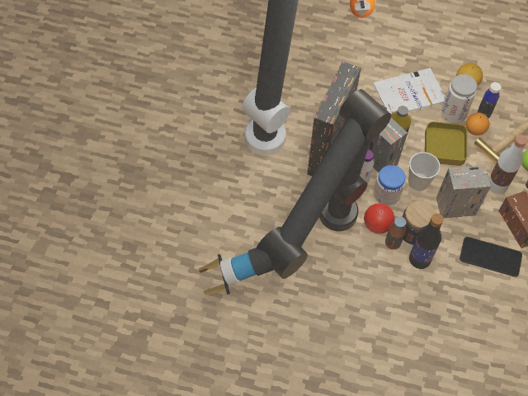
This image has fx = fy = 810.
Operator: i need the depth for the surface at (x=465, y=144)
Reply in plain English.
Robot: Measured from the camera, the surface at (x=465, y=144) is 7.7 ft away.
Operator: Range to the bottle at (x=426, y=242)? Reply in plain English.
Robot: The bottle at (x=426, y=242) sits 6.7 ft from the camera.
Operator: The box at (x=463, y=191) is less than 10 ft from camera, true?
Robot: yes
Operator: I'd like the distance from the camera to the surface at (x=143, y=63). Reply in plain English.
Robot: In this image, the depth of the surface at (x=143, y=63) is roughly 8.1 ft.
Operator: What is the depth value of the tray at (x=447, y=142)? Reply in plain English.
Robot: The tray at (x=447, y=142) sits 7.7 ft from the camera.
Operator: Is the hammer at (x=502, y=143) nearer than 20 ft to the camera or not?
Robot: yes
